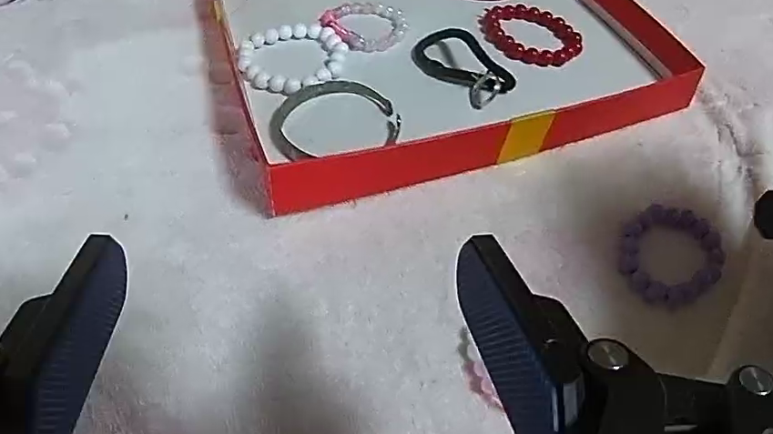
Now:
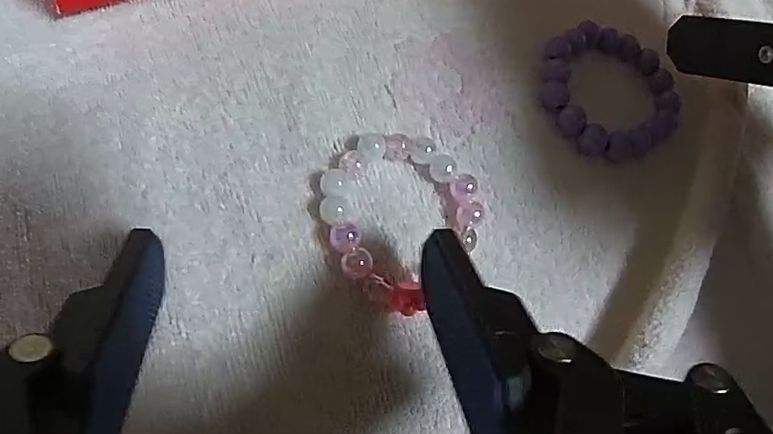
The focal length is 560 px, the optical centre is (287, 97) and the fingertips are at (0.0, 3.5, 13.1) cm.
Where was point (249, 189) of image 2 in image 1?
[418, 339]
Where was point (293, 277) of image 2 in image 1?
[448, 394]
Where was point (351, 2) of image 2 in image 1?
[484, 206]
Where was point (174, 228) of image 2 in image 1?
[367, 365]
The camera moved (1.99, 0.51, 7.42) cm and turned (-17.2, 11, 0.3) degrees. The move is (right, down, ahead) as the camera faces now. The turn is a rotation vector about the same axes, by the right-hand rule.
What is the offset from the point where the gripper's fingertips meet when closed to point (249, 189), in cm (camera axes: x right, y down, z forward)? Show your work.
In image 1: (418, 339)
Lens distortion: too large to triangulate
Depth by eye: about 14.6 cm
Right of the camera = (x - centre x) * depth / focal length = (249 - 287) * 14.6 / 560 = -1.0 cm
Down from the camera = (y - centre y) * depth / focal length = (189 - 97) * 14.6 / 560 = 2.4 cm
Offset = (right, down, depth) - fingertips = (-1.0, 2.4, 14.6) - (0.0, 3.5, 13.1) = (-1.0, -1.1, 1.5) cm
Between the fingers? no
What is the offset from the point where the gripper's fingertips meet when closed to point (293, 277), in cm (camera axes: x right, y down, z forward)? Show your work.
In image 1: (448, 394)
Lens distortion: too large to triangulate
Depth by eye: about 13.4 cm
Right of the camera: about 0.2 cm
Down from the camera: about 4.5 cm
Offset = (right, down, depth) - fingertips = (0.2, 4.5, 13.4) - (0.0, 3.5, 13.1) = (0.2, 1.0, 0.3) cm
Between the fingers? maybe
